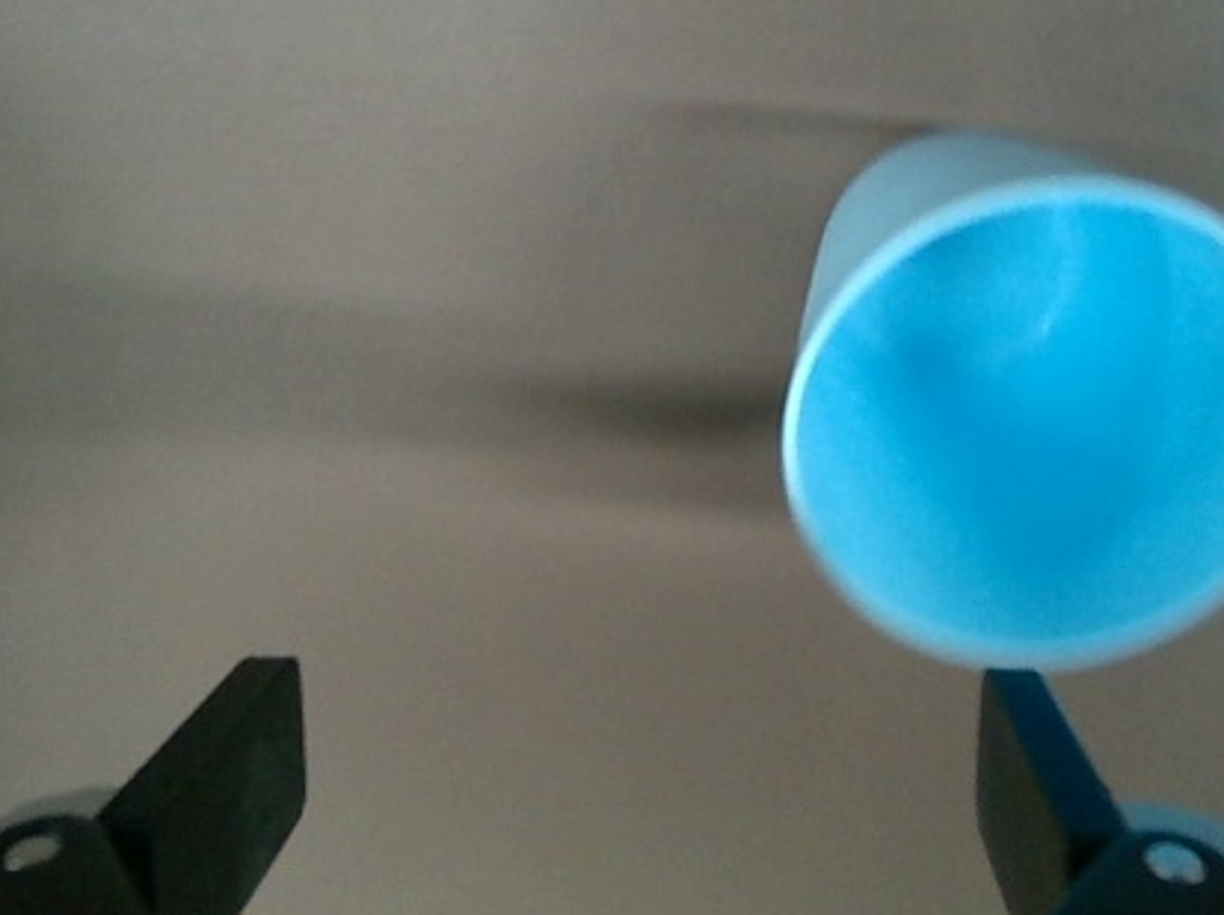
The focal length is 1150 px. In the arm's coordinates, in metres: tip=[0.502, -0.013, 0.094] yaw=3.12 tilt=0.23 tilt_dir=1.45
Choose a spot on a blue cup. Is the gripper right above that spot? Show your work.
Blue cup: pixel (1056, 398)
Spot straight below the gripper: (677, 437)
Error right in the image ≈ 0.079 m
Error up in the image ≈ 0.015 m
Image right, in the arm's axes = (cos(yaw), sin(yaw)) = (cos(3.12), sin(3.12)) = (-1.000, 0.022)
Image up, in the arm's axes = (-sin(yaw), cos(yaw)) = (-0.022, -1.000)
Move = error right · image right + error up · image up = 0.079 · (-1.000, 0.022) + 0.015 · (-0.022, -1.000) = (-0.079, -0.013) m
Target = tip + move = (0.502, -0.013) + (-0.079, -0.013) = (0.423, -0.026) m
Distance to move = √((-0.079)² + (-0.013)²) = 0.080 m
Lined up (within 0.02 m)? 0.080 ≥ 0.02, so no
